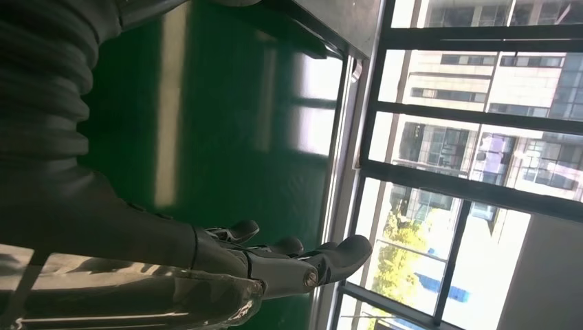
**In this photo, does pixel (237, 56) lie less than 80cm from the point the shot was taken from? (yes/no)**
yes

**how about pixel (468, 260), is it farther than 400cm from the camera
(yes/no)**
no

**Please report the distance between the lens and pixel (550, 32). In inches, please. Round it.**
82in

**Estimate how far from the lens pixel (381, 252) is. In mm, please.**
2744mm

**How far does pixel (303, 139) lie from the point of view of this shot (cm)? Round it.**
60cm

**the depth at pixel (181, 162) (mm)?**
366mm

